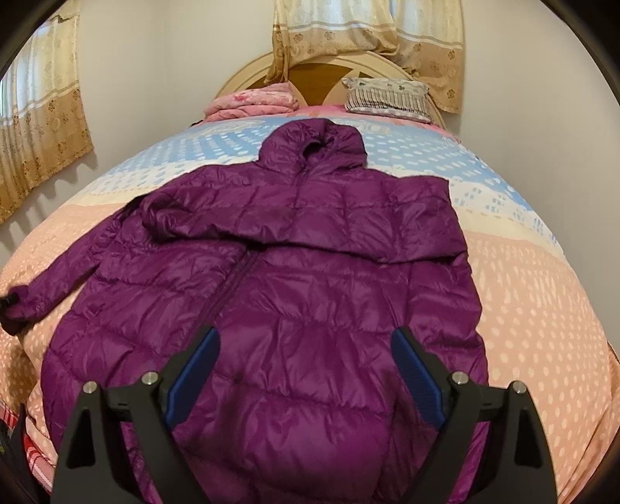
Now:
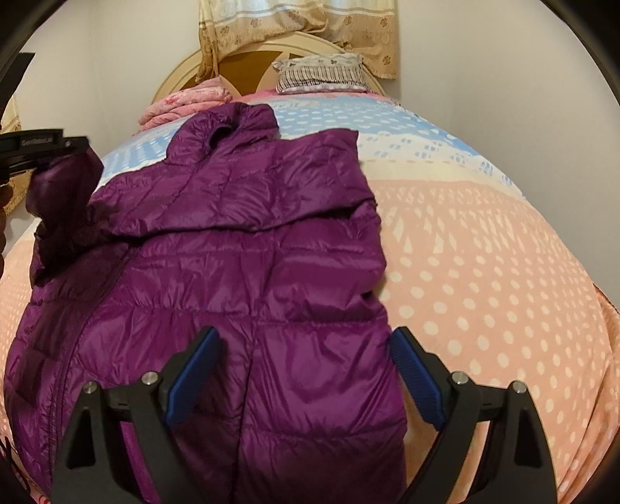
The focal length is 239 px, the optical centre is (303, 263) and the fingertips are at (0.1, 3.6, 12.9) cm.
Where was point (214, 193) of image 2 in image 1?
[336, 216]
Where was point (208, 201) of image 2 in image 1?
[335, 224]
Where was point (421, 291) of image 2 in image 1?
[498, 331]
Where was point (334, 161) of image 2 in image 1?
[441, 212]
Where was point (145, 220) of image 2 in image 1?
[270, 227]
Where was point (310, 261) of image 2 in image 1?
[437, 299]
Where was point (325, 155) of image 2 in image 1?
[435, 206]
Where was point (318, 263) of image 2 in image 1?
[443, 302]
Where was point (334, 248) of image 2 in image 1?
[450, 292]
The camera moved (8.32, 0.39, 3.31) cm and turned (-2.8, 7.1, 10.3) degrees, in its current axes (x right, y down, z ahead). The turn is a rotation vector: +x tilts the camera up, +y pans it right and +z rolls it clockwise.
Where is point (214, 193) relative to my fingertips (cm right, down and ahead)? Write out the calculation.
Same point in image 1: (336, 216)
Lens distortion: too large to triangulate
Depth by eye ≈ 20.7 cm
Right of the camera ≈ -8.4 cm
Down from the camera ≈ -6.6 cm
From the fingertips = (right, down, depth) - fingertips = (-8.4, -6.6, 20.7) - (0.1, 3.6, 12.9) = (-8.5, -10.2, 7.8) cm
Between the fingers? no
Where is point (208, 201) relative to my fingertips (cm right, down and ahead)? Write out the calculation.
Same point in image 1: (335, 224)
Lens distortion: too large to triangulate
Depth by eye ≈ 19.4 cm
Right of the camera ≈ -8.4 cm
Down from the camera ≈ -5.5 cm
From the fingertips = (right, down, depth) - fingertips = (-8.4, -5.5, 19.4) - (0.1, 3.6, 12.9) = (-8.5, -9.1, 6.5) cm
Between the fingers? no
